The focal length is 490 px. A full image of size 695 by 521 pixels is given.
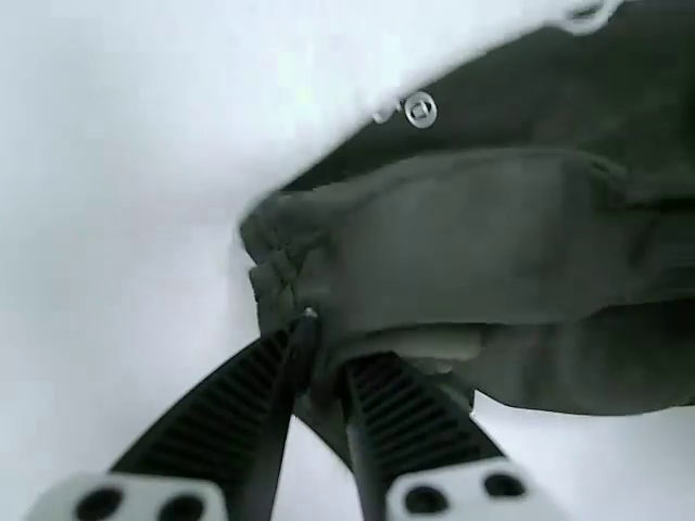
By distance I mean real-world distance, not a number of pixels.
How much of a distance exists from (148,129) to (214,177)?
4.3cm

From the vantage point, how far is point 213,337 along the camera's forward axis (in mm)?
247

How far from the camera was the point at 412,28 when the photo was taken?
0.736 ft

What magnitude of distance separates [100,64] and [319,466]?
23.1 centimetres

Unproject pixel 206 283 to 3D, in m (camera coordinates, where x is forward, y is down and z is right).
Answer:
(0.246, 0.011, -0.070)

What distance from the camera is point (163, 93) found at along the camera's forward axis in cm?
24.7

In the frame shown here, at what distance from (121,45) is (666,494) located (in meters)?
0.333

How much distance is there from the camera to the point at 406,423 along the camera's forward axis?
0.304 ft

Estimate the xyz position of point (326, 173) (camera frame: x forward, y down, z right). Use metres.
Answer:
(0.218, -0.039, -0.009)

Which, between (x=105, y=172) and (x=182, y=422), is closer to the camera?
(x=182, y=422)

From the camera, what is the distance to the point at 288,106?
0.236 meters

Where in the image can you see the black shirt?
(489, 240)

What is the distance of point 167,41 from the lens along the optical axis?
247 millimetres

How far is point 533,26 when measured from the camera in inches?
8.42

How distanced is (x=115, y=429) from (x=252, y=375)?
0.192m

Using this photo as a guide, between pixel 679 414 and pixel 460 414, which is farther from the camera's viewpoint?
pixel 679 414

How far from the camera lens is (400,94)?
0.225m
